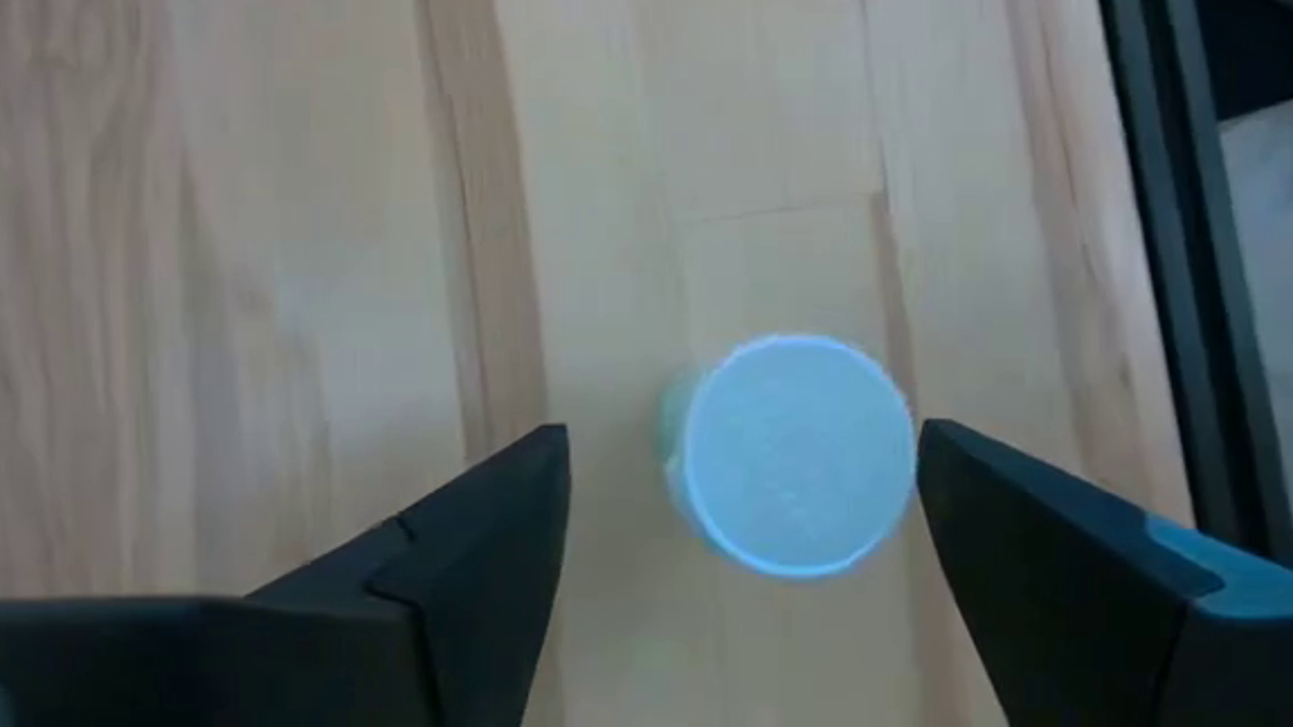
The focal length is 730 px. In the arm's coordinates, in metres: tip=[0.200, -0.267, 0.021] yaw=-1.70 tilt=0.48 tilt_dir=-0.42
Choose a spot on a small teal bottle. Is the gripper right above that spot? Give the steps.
Small teal bottle: pixel (788, 458)
Going straight down, the gripper lands at: (745, 456)
Offset right in the image ≈ -0.003 m
Offset up in the image ≈ 0.002 m
Image right, in the arm's axes = (cos(yaw), sin(yaw)) = (cos(-1.70), sin(-1.70)) = (-0.129, -0.992)
Image up, in the arm's axes = (-sin(yaw), cos(yaw)) = (0.992, -0.129)
Move = offset right × image right + offset up × image up = -0.003 × (-0.129, -0.992) + 0.002 × (0.992, -0.129) = (0.002, 0.003) m
Goal = tip + move = (0.200, -0.267) + (0.002, 0.003) = (0.202, -0.264) m
Distance to move = √(0.002² + 0.003²) = 0.004 m
Lined up (within 0.02 m)? 0.004 < 0.02, so yes
